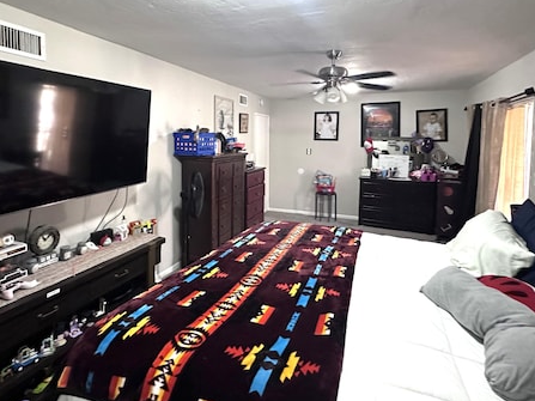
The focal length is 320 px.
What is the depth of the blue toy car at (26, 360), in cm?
182.6
